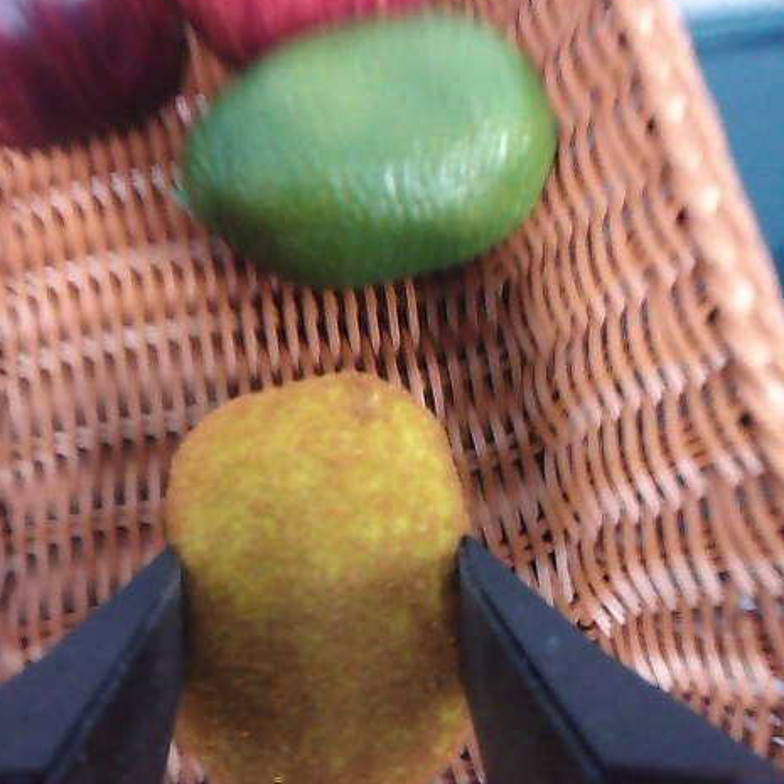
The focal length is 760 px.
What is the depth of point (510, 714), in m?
0.092
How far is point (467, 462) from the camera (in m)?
0.186
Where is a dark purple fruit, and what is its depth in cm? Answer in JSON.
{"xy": [44, 42], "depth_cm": 16.2}
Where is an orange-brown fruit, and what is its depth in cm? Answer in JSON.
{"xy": [321, 563], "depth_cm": 10.9}
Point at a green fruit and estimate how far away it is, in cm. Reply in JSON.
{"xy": [371, 142], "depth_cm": 15.3}
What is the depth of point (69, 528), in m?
0.179
